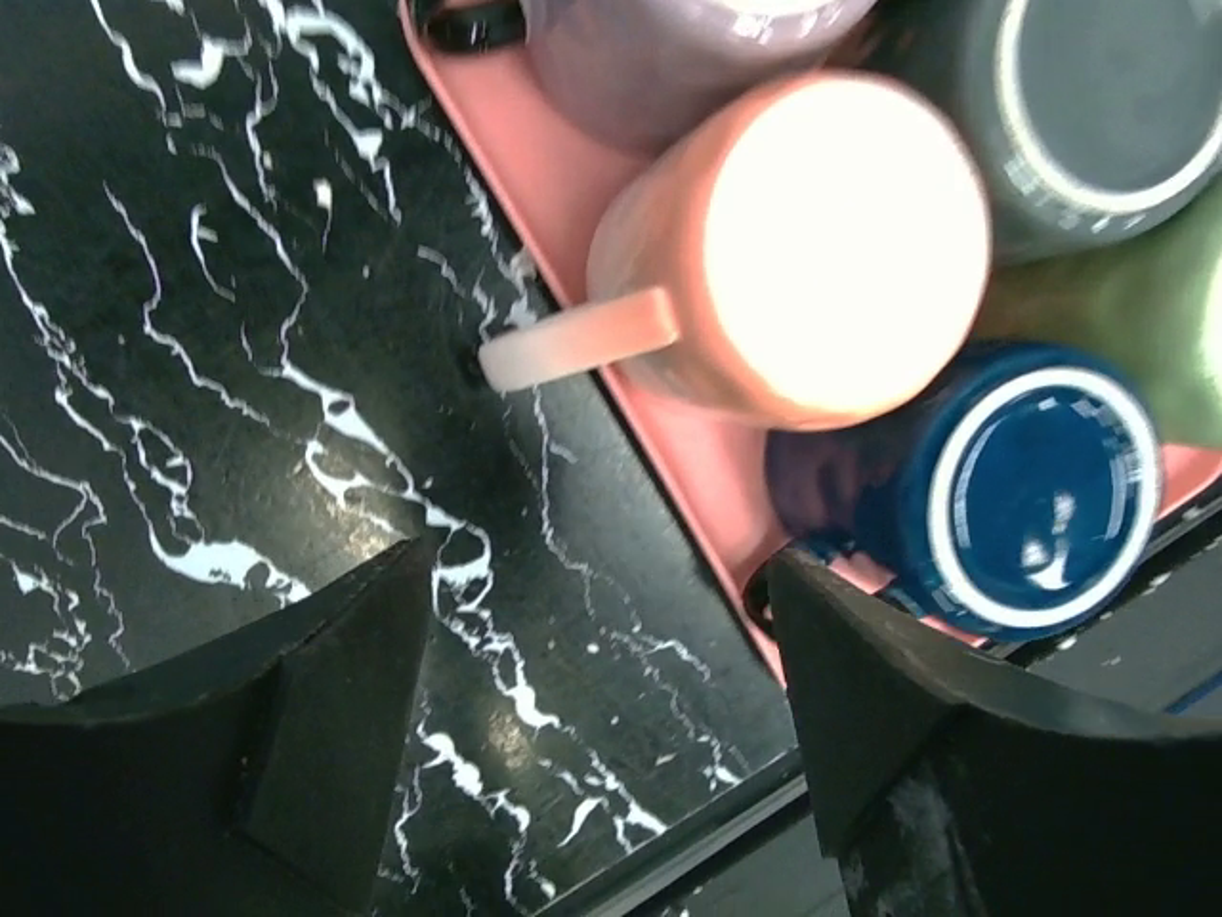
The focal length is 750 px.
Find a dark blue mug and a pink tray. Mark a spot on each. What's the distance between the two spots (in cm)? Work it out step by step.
Dark blue mug: at (1007, 491), depth: about 19.6 cm
Pink tray: at (554, 180), depth: about 23.9 cm
Gap in the image plane: about 15.8 cm
Depth gap = 23.9 - 19.6 = 4.3 cm
Total distance = sqrt(gap in the image plane^2 + depth gap^2) = sqrt(15.8^2 + 4.3^2) = 16.4 cm
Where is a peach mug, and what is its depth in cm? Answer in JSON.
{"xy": [787, 276], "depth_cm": 16.6}
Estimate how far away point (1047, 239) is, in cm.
19.4
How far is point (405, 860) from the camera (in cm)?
26.7
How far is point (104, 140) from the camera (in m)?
0.215
